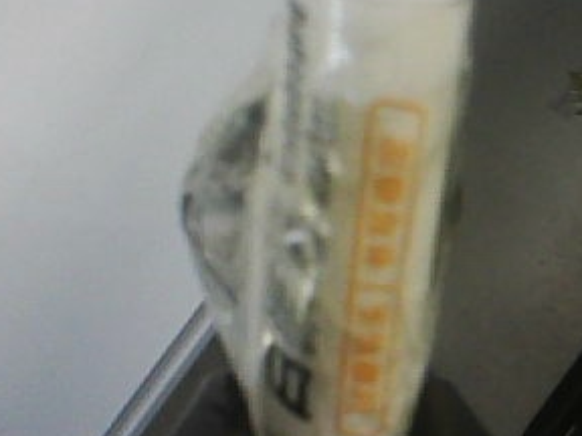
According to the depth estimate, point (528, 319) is 103.4 centimeters from the camera.
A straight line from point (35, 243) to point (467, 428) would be 25.3 centimeters long.
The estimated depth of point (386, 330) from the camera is 9.1 centimeters.
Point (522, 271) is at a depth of 104.0 centimeters.
